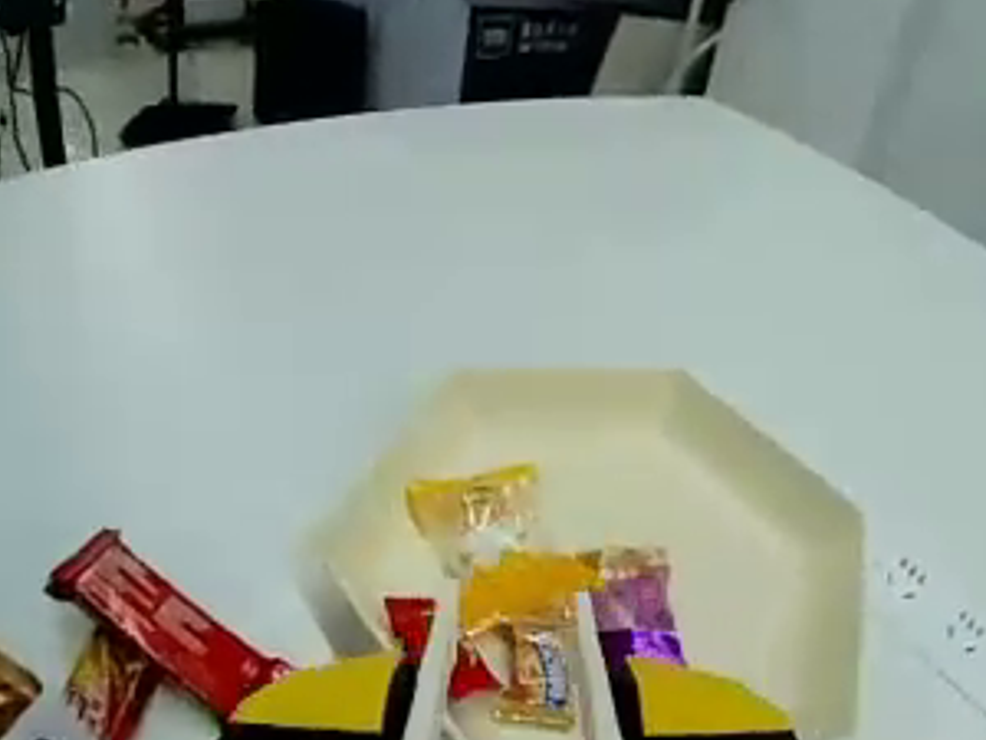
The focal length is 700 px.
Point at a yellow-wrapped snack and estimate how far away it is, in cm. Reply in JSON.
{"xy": [481, 514], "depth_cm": 25.7}
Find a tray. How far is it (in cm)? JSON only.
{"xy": [649, 462], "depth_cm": 32.4}
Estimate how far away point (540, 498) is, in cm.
29.7
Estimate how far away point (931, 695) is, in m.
0.227
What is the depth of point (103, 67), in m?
3.321
